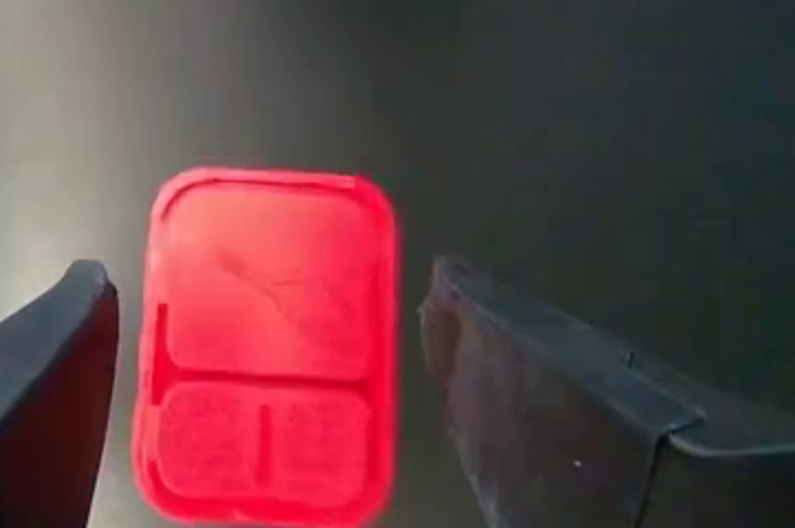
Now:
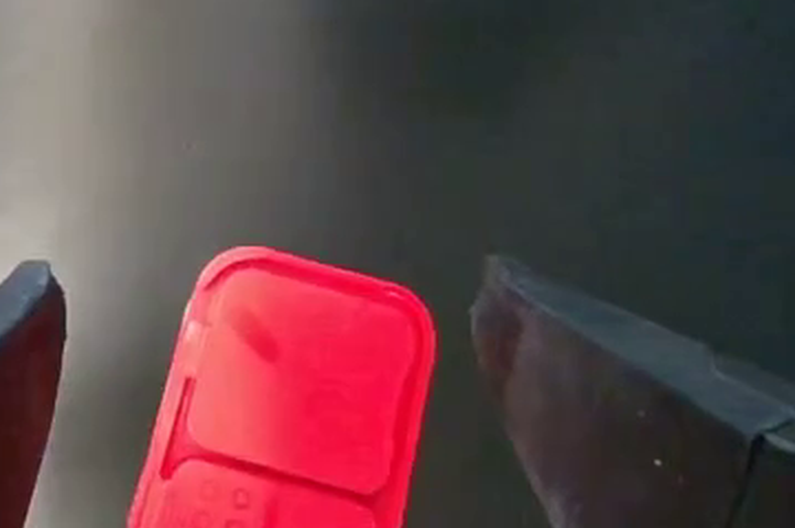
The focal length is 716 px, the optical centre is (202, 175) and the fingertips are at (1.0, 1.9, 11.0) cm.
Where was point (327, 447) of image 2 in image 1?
[307, 344]
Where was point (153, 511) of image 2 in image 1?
[151, 437]
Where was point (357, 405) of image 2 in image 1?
[332, 299]
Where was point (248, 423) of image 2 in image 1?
[226, 336]
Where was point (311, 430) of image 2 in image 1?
[289, 330]
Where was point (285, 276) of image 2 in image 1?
[237, 189]
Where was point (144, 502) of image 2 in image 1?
[142, 430]
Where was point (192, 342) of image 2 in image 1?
[159, 269]
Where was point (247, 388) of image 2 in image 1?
[219, 303]
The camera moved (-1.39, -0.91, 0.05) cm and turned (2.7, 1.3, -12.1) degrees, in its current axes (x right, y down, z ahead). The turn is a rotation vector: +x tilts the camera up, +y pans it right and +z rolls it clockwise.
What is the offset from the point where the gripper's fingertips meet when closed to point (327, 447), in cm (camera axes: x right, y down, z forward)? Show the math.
In image 1: (307, 344)
Lens distortion: small
Corrected for the turn = (307, 344) rotated by (-2.7, -1.3, 12.1) degrees = (250, 396)
Disparity in x = 250 - 327 = -77 px
Pixels from centre = 250 - 202 = 48 px
Depth = (focal length × move right - pixels from centre × move ahead) / disparity = (716 × (-1.39) - 48 × 0.05) / (-77) = (-995.24 - 2.4) / (-77) = -997.64 / (-77) = 13.0 cm
Right of the camera = (x - centre x) × depth / focal length = (327 - 202) × 13.0 / 716 = 2.3 cm
Down from the camera = (y - centre y) × depth / focal length = (447 - 175) × 13.0 / 716 = 4.9 cm
From the fingertips = (right, down, depth) - fingertips = (2.3, 4.9, 13.0) - (1.0, 1.9, 11.0) = (1.3, 3.0, 2.0) cm
Is that point where the fingertips would close? no
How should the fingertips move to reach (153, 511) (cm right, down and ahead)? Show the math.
In image 1: (151, 437)
Lens distortion: small
Corrected for the turn = (151, 437) rotated by (-2.7, -1.3, 12.1) degrees = (75, 458)
Disparity in x = 75 - 153 = -78 px
Pixels from centre = 75 - 202 = -127 px
Depth = (focal length × move right - pixels from centre × move ahead) / disparity = (716 × (-1.39) - (-127) × 0.05) / (-78) = (-995.24 - (-6.35)) / (-78) = -988.89 / (-78) = 12.7 cm
Right of the camera = (x - centre x) × depth / focal length = (153 - 202) × 12.7 / 716 = -0.9 cm
Down from the camera = (y - centre y) × depth / focal length = (511 - 175) × 12.7 / 716 = 6.0 cm
From the fingertips = (right, down, depth) - fingertips = (-0.9, 6.0, 12.7) - (1.0, 1.9, 11.0) = (-1.9, 4.1, 1.7) cm
Is that point where the fingertips would close? no
